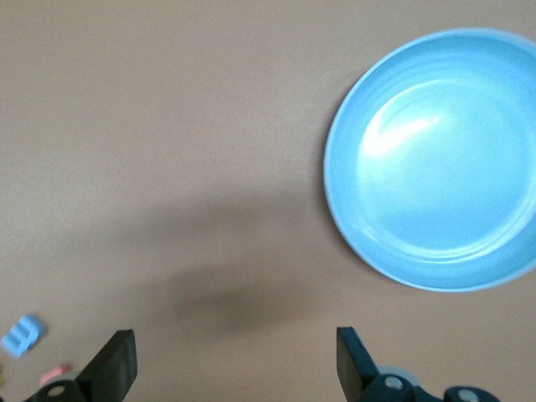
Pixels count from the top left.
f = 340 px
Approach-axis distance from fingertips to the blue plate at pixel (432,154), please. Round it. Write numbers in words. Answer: twelve centimetres
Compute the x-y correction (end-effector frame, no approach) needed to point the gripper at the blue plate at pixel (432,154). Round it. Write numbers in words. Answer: fifteen centimetres right, nine centimetres up
